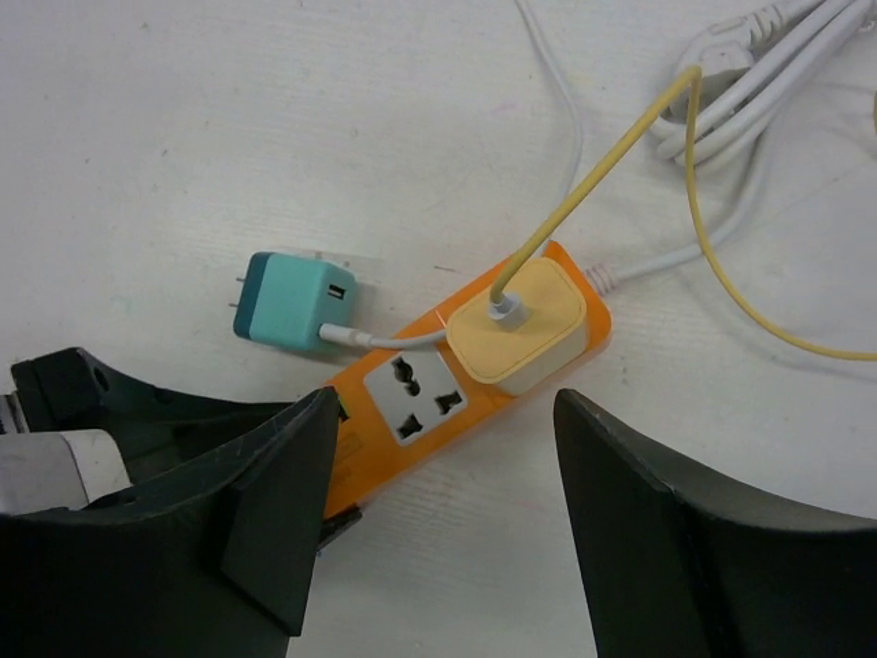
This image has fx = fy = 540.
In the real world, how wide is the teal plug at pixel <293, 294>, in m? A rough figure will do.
Maybe 0.05 metres.

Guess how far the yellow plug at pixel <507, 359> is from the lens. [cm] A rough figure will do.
Close to 18 centimetres.

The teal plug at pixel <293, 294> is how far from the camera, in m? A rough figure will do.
0.23 metres, roughly.

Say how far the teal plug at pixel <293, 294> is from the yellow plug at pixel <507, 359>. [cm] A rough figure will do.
They're about 10 centimetres apart.

